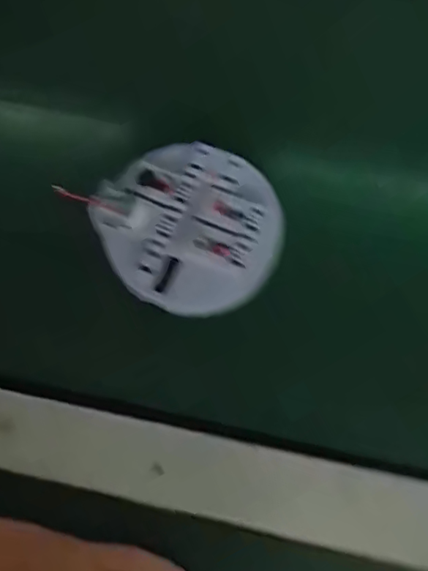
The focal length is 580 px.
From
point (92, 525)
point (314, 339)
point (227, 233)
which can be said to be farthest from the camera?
point (314, 339)

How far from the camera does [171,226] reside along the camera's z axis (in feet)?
1.099

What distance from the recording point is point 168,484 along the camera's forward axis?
299 millimetres

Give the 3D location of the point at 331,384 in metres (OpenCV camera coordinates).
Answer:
(0.123, 0.104, 0.615)

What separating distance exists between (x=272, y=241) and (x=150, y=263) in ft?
0.236

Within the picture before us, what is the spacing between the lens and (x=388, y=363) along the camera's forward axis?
0.617 meters

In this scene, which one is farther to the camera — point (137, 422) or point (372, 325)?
point (372, 325)

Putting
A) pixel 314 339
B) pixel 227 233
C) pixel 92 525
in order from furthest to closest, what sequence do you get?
pixel 314 339
pixel 227 233
pixel 92 525

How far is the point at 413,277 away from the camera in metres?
0.601

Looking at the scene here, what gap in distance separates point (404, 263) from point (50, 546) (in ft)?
1.464

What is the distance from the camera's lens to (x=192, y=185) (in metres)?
0.344

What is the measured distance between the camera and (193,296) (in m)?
0.331

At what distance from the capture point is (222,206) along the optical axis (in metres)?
0.336

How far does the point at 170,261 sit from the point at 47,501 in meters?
0.144

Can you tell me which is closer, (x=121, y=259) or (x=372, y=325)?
(x=121, y=259)

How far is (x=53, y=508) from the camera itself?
295 millimetres

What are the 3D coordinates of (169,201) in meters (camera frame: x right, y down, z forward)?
(-0.026, -0.049, 0.340)

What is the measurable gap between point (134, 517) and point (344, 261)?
0.362 m

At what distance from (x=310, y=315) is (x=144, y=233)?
303 mm

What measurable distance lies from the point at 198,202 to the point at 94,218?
0.061 metres

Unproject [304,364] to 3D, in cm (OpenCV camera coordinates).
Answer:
(9.4, 8.2, 60.8)

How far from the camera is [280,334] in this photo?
23.32 inches

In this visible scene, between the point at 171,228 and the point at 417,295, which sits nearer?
the point at 171,228
